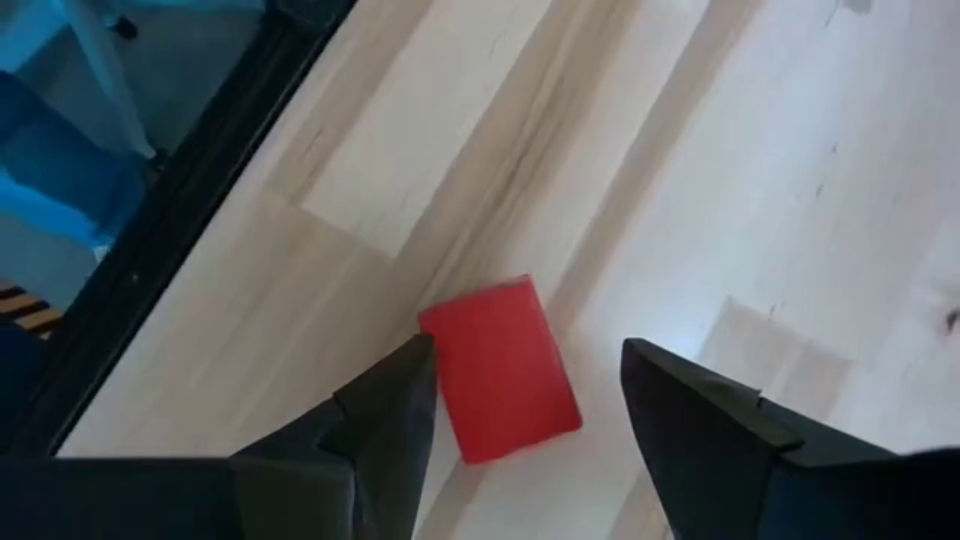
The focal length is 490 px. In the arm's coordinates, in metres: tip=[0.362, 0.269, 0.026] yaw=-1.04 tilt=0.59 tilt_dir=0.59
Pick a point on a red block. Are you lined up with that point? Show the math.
Red block: pixel (500, 368)
Going straight down, the gripper lands at: (531, 357)
Gap right in the picture: about -0.007 m
Gap up in the picture: about -0.003 m
Picture right, in the arm's axes = (cos(yaw), sin(yaw)) = (cos(-1.04), sin(-1.04)) = (0.506, -0.862)
Picture up, in the arm's axes = (-sin(yaw), cos(yaw)) = (0.862, 0.506)
Move = gap right * picture right + gap up * picture up = -0.007 * (0.506, -0.862) + (-0.003) * (0.862, 0.506) = (-0.006, 0.005) m
Goal = tip + move = (0.362, 0.269) + (-0.006, 0.005) = (0.356, 0.274) m
Distance to move = sqrt((-0.006)^2 + 0.005^2) = 0.008 m
Lined up (within 0.02 m)? 0.008 < 0.02, so yes
